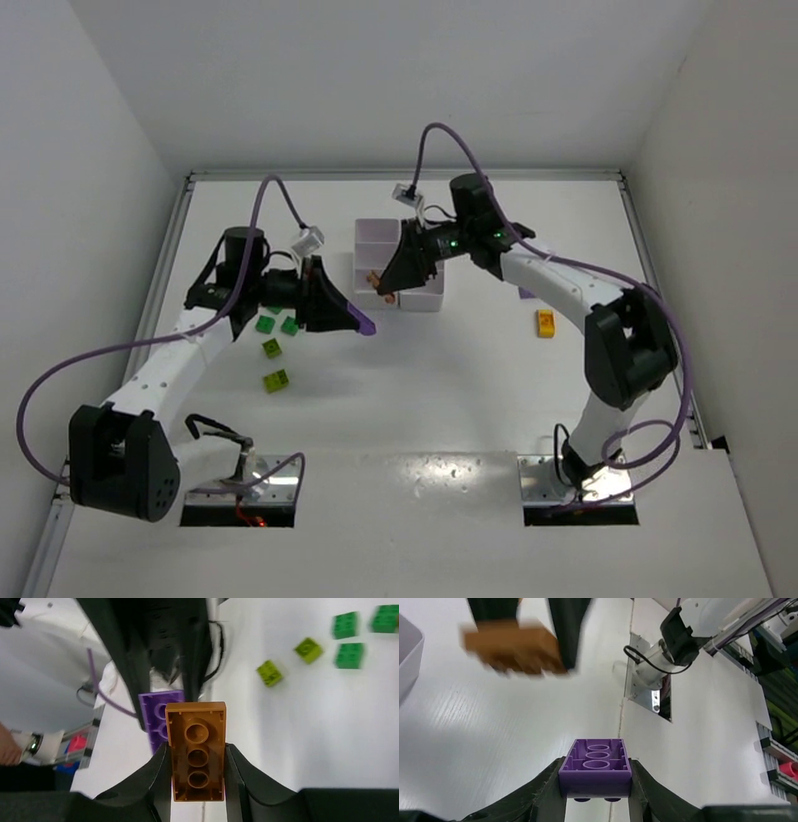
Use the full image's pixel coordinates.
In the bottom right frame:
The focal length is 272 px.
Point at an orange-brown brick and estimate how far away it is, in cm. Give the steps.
Location: (514, 648)
Edges: (463, 643), (559, 651)
Size in the image = sqrt((559 - 463)**2 + (651 - 643)**2) = 96 px
True size ~ 3.7 cm
Depth = focal length * true size / size in the image = 272 * 3.7 / 96 = 10.5 cm
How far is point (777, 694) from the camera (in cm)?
334.6
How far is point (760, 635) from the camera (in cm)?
149.6
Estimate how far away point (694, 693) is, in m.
0.702
